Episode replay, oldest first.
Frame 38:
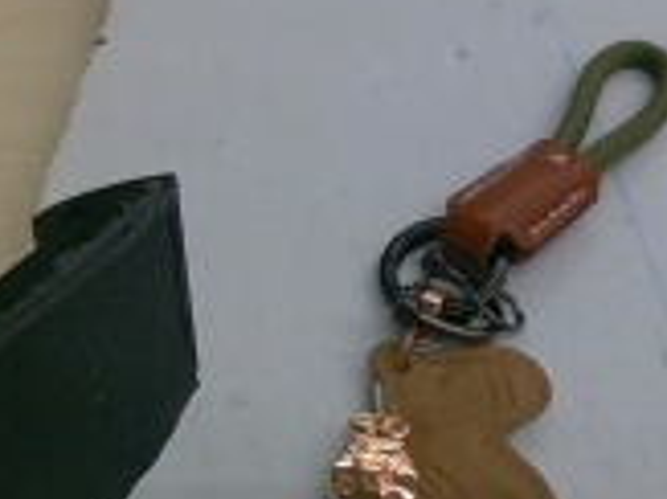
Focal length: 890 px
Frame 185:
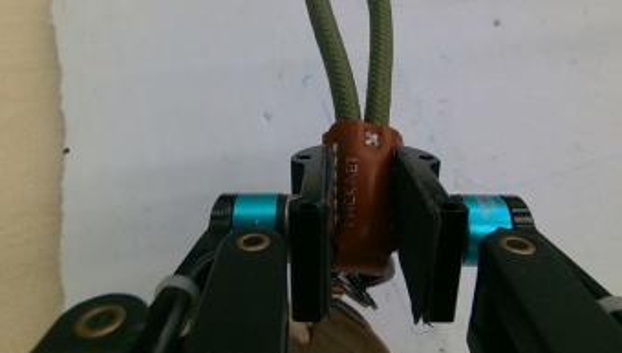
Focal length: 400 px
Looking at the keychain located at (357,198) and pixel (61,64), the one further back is pixel (61,64).
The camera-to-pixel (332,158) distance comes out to 10.8 cm.
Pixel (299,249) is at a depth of 8.0 cm.
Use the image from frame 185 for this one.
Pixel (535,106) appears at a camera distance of 24.4 cm.
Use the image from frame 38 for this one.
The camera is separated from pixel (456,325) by 18.1 cm.
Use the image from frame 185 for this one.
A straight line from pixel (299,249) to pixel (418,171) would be 3.4 cm long.
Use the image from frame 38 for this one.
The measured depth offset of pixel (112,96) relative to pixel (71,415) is 15.7 cm.
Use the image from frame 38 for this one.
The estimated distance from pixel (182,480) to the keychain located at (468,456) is 5.1 cm.
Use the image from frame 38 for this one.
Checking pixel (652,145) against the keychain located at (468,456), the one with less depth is the keychain located at (468,456).
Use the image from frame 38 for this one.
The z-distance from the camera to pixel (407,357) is 18.0 cm.
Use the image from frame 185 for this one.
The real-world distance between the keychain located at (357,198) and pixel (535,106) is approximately 19.7 cm.
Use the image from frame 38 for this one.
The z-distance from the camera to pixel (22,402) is 7.2 cm.
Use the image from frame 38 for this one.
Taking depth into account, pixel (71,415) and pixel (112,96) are 16.9 cm apart.
